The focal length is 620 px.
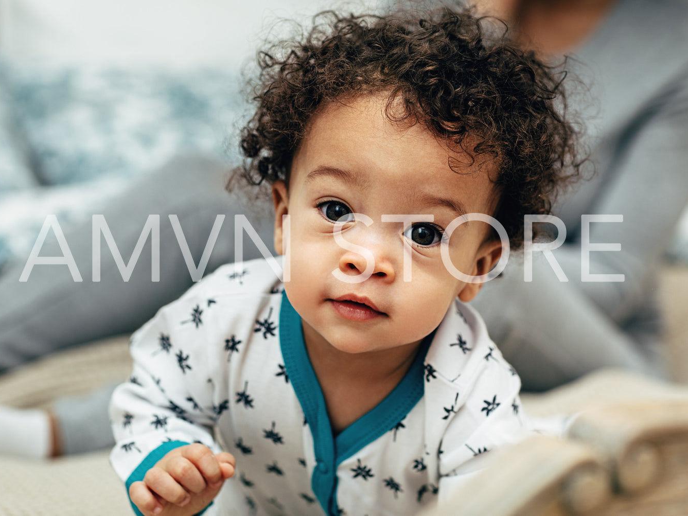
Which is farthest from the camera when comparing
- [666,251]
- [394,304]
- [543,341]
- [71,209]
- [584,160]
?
[666,251]

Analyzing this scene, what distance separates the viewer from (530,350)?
2.44 ft

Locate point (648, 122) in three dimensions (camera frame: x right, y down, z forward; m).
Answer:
(0.52, -0.23, 1.08)

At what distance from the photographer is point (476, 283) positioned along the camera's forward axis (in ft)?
1.50

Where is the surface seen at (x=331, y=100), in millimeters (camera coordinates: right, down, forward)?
(-8, -103, 406)

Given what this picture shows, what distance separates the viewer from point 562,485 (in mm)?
231

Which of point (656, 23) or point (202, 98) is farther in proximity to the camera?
point (202, 98)

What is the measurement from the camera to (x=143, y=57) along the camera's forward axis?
179 cm

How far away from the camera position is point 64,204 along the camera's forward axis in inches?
40.2

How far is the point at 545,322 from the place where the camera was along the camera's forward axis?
2.43ft

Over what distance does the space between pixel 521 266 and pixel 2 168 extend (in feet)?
3.50

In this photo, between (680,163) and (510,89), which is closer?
(510,89)

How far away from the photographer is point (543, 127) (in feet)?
1.34

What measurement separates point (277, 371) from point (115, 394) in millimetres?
125

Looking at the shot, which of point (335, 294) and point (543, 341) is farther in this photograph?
point (543, 341)

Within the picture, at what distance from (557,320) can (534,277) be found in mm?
64

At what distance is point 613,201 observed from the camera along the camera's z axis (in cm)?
104

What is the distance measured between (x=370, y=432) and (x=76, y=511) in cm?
26

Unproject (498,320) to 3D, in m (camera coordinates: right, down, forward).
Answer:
(0.17, 0.07, 0.69)

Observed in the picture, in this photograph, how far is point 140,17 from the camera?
176cm

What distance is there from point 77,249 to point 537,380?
60 centimetres

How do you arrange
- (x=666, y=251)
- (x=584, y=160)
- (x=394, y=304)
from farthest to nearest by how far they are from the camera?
(x=666, y=251) → (x=584, y=160) → (x=394, y=304)

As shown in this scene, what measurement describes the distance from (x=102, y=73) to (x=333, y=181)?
1252 millimetres
